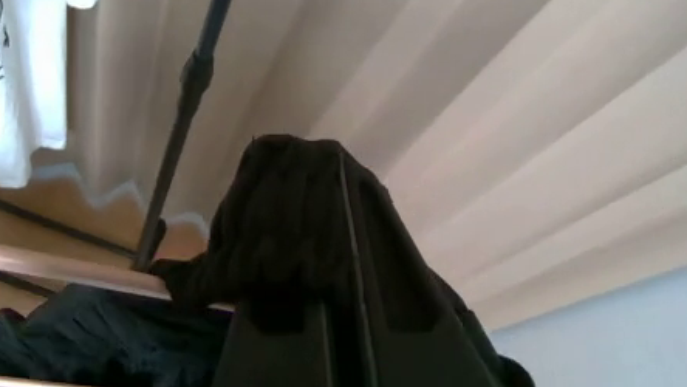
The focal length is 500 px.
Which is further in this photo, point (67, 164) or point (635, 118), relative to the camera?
point (67, 164)

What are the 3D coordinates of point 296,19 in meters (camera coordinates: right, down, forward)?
(-0.077, -0.272, 0.779)

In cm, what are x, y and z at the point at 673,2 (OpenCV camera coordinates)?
(38.5, -22.4, 63.2)

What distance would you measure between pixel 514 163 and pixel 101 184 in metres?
0.95

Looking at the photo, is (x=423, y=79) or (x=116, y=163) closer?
(x=423, y=79)

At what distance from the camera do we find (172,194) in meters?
1.29

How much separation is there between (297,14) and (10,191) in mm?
865

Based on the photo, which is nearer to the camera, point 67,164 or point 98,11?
point 98,11

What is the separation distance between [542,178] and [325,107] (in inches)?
15.46

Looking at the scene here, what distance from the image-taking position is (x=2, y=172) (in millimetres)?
818

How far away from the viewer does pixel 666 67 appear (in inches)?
27.09

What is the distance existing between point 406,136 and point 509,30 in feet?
0.92

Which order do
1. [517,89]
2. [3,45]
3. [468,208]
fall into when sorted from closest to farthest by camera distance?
[3,45], [517,89], [468,208]

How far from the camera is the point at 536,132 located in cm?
83.9

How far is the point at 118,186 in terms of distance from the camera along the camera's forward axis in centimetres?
125.6

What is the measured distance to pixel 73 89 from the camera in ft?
2.89

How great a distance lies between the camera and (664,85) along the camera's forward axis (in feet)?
2.30

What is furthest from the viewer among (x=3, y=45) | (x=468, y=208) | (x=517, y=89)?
(x=468, y=208)

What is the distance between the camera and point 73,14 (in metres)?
0.74

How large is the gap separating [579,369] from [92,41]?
1.17 m

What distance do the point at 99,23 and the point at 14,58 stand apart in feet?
0.48

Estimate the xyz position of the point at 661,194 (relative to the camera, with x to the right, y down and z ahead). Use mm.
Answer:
(479, 2, 815)

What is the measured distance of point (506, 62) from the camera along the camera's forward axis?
754 mm
